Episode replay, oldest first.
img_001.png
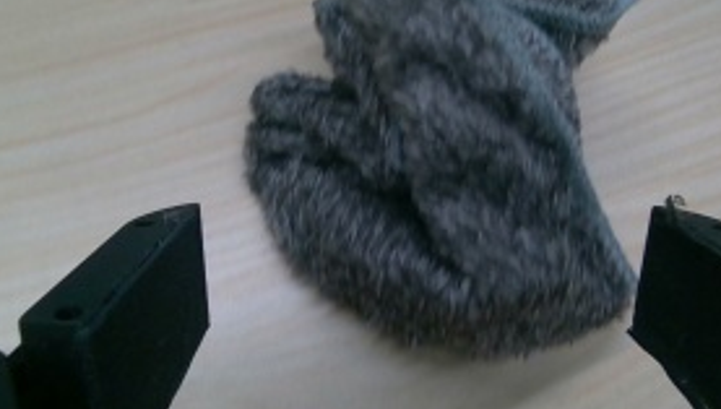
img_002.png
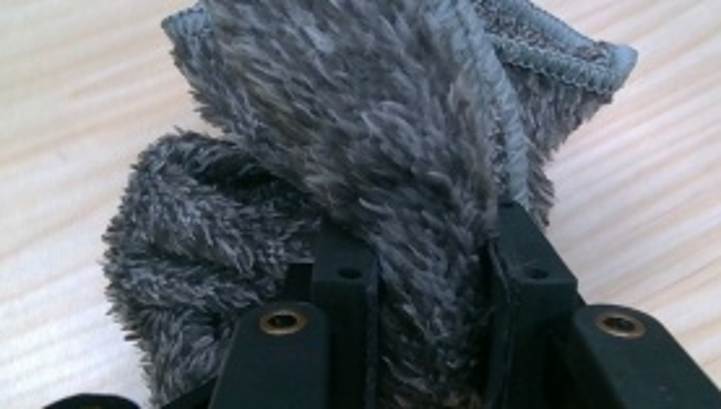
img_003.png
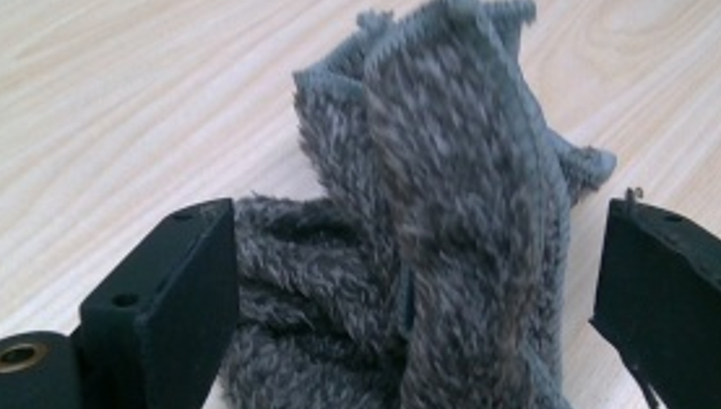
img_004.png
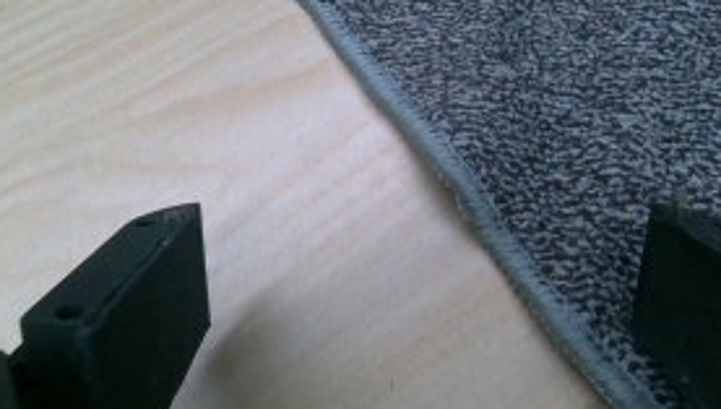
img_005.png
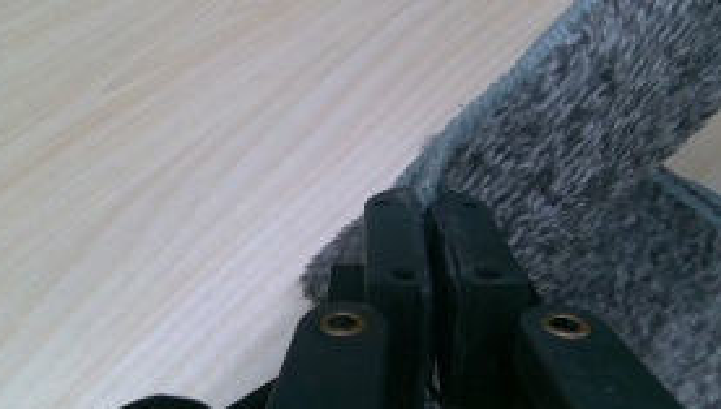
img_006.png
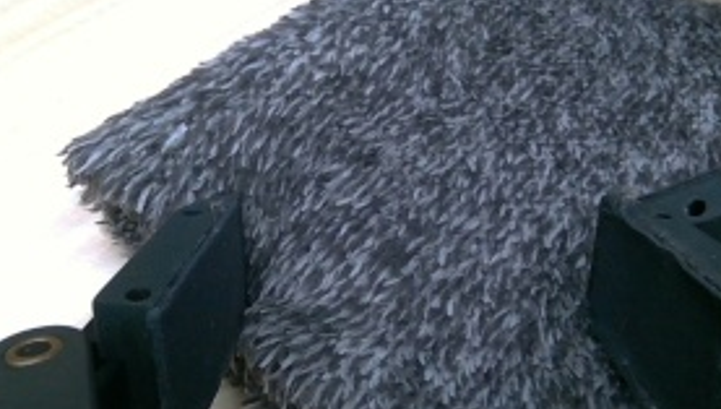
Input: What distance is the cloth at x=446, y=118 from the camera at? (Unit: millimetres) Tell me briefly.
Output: Roughly 101 millimetres from the viewpoint.
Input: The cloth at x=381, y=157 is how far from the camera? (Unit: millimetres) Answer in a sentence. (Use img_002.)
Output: I'd say 88 millimetres.
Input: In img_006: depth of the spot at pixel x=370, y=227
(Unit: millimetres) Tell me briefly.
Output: Roughly 91 millimetres.
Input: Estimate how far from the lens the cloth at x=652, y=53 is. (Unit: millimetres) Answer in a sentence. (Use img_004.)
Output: It's 128 millimetres away.
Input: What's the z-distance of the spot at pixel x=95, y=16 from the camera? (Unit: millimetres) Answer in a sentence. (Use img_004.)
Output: Its depth is about 150 millimetres.
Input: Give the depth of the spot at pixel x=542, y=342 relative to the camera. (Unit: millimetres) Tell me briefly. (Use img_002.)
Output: Roughly 79 millimetres from the viewpoint.
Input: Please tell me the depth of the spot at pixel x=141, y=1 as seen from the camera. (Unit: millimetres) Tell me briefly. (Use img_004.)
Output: Around 151 millimetres.
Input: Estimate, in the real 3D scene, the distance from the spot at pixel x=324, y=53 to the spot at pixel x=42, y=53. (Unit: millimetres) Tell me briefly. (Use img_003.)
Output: Roughly 124 millimetres in a straight line.
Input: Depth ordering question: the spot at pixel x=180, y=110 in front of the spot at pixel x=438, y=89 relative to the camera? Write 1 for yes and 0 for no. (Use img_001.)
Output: 0
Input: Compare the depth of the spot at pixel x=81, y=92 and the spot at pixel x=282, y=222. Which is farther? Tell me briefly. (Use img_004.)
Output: the spot at pixel x=81, y=92
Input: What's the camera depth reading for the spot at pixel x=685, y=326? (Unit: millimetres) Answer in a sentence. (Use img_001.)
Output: I'd estimate 83 millimetres.
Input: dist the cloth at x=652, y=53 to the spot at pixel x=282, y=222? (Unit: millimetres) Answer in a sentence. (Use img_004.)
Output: The distance is about 92 millimetres.
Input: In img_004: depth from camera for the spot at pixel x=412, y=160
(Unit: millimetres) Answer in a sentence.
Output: I'd say 122 millimetres.
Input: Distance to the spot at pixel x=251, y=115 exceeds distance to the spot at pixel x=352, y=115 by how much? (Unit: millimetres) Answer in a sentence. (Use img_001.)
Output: It's 48 millimetres deeper.
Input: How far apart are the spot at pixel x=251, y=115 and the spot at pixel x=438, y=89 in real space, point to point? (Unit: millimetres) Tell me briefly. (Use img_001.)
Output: Best guess: 95 millimetres.
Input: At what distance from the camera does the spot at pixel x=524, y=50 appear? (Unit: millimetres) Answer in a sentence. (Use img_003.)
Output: The spot at pixel x=524, y=50 sits about 260 millimetres away.
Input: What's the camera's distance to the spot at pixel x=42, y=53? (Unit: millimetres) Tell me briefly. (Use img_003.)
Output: About 253 millimetres from the camera.
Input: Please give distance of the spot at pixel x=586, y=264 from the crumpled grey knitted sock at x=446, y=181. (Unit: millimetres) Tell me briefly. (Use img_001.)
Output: ~43 millimetres
